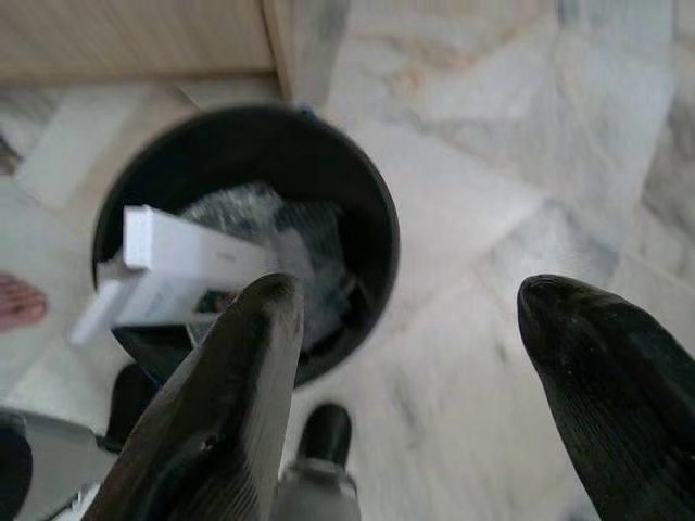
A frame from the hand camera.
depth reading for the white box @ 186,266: 44.5 cm
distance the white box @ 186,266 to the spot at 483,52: 60.6 cm
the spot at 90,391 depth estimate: 67.4 cm
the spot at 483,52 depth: 74.1 cm
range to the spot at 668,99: 73.3 cm
